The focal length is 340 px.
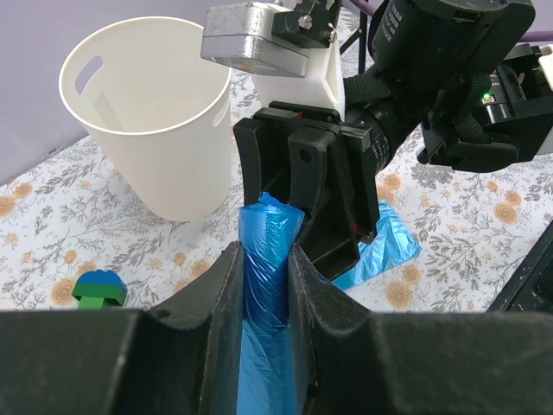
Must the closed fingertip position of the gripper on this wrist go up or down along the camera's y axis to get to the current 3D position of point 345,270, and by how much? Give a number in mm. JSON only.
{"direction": "down", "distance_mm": 21}

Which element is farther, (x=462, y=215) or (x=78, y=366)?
(x=462, y=215)

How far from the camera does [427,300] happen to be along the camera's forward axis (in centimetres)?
51.8

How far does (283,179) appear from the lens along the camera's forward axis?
212mm

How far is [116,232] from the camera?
0.55 meters

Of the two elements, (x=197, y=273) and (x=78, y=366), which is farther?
(x=197, y=273)

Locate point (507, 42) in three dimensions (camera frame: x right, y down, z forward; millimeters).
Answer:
(134, -94, 189)

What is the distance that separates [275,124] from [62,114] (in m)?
0.56

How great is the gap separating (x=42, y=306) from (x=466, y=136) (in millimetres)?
573

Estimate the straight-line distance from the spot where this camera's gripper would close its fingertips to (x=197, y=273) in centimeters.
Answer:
40.0

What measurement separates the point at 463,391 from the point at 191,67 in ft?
1.66

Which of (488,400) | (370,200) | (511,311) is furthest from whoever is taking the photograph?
(511,311)

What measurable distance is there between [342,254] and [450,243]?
1.402ft

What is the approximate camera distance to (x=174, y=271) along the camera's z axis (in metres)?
0.53

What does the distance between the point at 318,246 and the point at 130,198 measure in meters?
0.46

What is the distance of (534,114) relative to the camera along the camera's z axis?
0.22 m

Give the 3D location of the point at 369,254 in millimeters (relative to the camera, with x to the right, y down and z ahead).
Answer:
(154, 68, 523)

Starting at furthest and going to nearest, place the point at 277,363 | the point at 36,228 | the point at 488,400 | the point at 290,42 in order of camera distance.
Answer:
the point at 36,228 > the point at 290,42 > the point at 277,363 > the point at 488,400

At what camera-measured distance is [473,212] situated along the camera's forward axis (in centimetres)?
59.1

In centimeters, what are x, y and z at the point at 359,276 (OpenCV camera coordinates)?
(13.8, 10.0, 51.9)

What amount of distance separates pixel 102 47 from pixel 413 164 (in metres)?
0.54

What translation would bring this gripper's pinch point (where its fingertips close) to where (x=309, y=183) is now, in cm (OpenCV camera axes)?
(2.2, -3.2, 2.6)

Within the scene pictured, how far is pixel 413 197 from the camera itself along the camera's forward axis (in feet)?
1.97

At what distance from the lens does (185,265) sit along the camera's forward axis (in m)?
0.53

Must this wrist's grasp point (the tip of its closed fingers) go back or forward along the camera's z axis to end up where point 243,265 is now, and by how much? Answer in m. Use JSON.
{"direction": "back", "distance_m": 0.036}

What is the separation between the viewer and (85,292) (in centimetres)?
47.3
